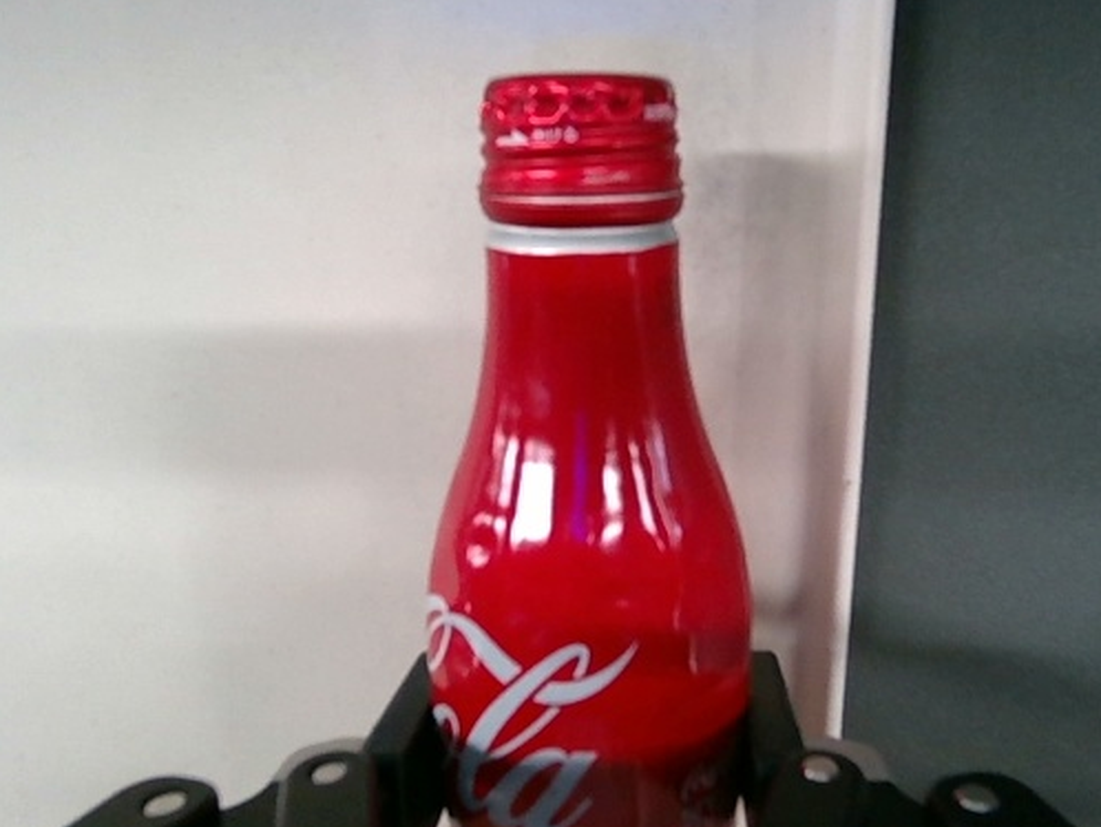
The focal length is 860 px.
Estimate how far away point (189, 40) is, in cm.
18.3
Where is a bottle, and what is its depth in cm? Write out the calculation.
Location: (589, 582)
Opposite edges: (447, 501), (728, 501)
Size in pixels = 728 - 447 = 281 px
Physical size: about 4.1 cm
Depth = focal length * physical size / size in pixels = 860 * 4.1 / 281 = 12.5 cm
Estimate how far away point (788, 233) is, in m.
0.169
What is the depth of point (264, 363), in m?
0.191
